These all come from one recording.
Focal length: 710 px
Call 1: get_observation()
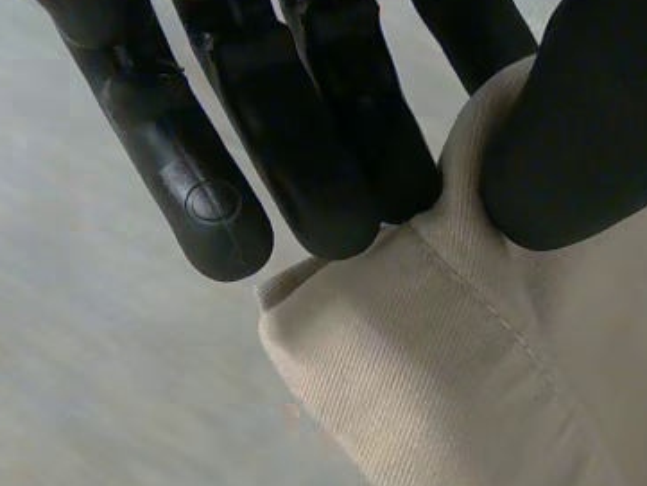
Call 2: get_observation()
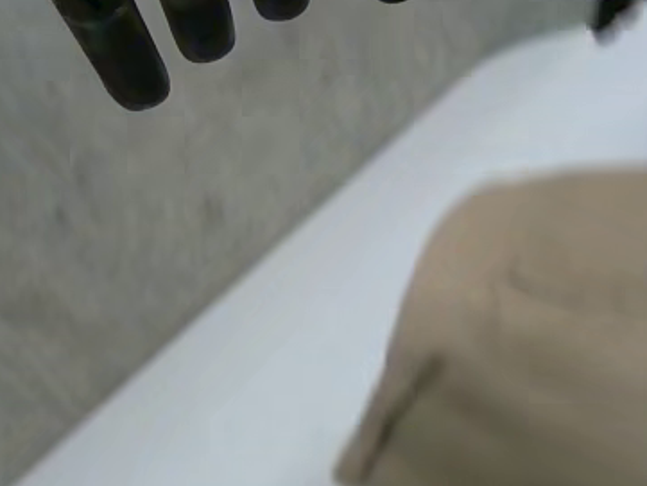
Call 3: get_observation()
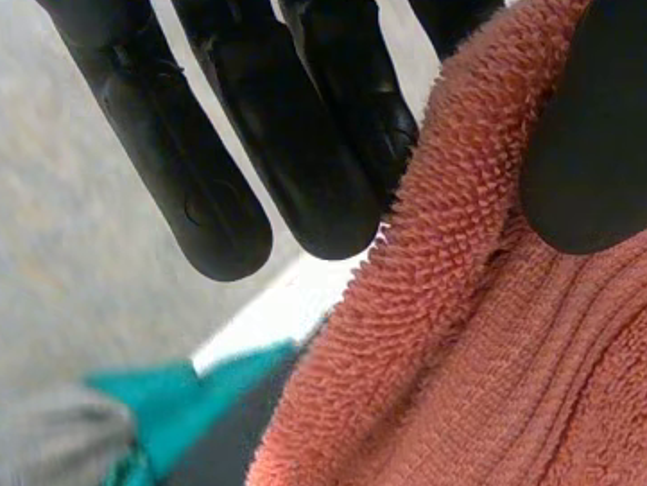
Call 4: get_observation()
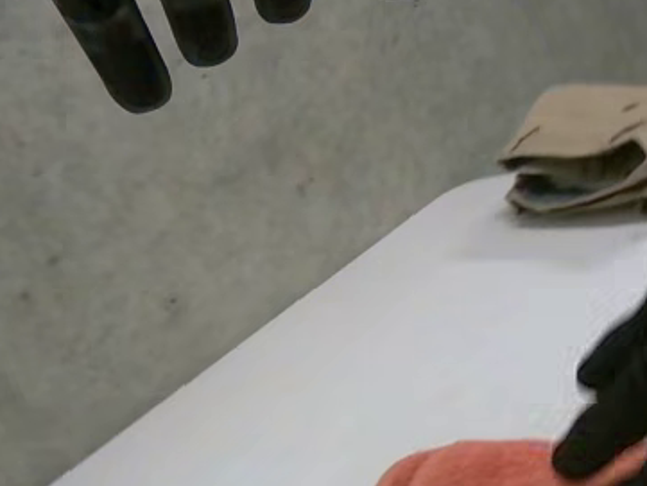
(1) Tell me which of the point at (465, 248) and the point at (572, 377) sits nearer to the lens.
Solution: the point at (572, 377)
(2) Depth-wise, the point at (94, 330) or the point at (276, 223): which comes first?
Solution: the point at (94, 330)
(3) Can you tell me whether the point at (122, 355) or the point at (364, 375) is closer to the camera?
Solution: the point at (364, 375)
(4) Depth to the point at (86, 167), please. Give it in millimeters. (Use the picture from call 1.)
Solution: 600 millimeters
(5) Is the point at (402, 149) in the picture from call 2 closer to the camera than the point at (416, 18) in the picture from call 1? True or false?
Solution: false
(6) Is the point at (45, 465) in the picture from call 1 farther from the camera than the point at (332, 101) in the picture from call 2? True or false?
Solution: false
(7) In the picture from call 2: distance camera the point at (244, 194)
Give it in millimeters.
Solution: 734 millimeters
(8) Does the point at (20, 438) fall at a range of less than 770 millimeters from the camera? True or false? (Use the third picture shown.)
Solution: true
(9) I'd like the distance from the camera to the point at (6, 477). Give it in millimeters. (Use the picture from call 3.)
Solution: 459 millimeters
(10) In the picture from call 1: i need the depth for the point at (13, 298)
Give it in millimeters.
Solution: 581 millimeters
